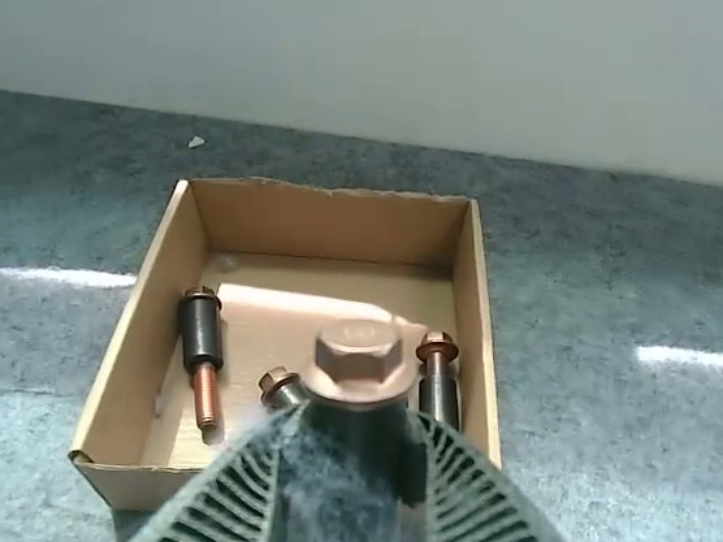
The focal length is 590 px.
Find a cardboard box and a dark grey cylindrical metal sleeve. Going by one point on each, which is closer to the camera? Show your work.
Cardboard box: at (294, 256), depth ≈ 33.4 cm
Dark grey cylindrical metal sleeve: at (199, 308), depth ≈ 28.3 cm
Comparison: 28.3 < 33.4
Closer: dark grey cylindrical metal sleeve
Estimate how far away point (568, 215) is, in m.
0.378
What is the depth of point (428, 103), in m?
0.398
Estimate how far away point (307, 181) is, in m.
0.383
